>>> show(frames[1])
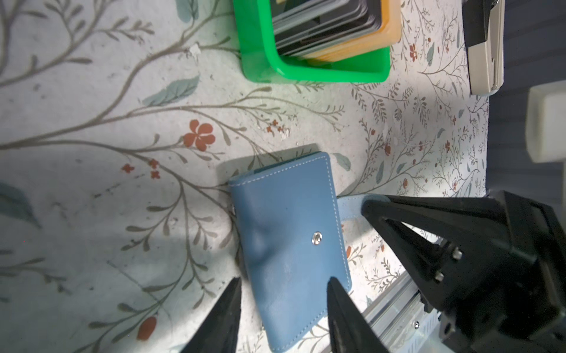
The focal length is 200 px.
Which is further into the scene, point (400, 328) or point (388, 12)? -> Point (400, 328)
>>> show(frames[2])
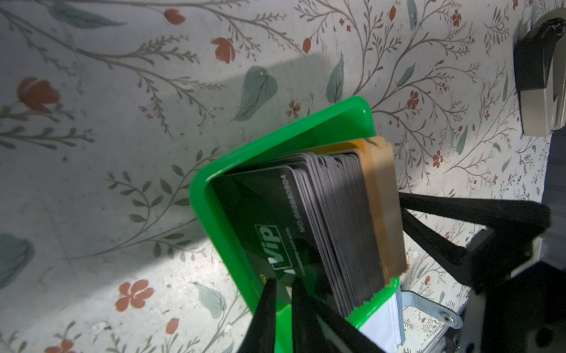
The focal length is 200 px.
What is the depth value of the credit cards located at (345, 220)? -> 0.097 m
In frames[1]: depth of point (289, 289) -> 0.123 m
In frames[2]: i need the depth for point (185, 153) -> 0.104 m
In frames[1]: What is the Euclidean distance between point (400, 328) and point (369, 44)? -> 0.305 m
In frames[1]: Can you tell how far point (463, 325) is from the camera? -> 0.117 m
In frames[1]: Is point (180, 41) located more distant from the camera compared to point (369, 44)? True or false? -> False
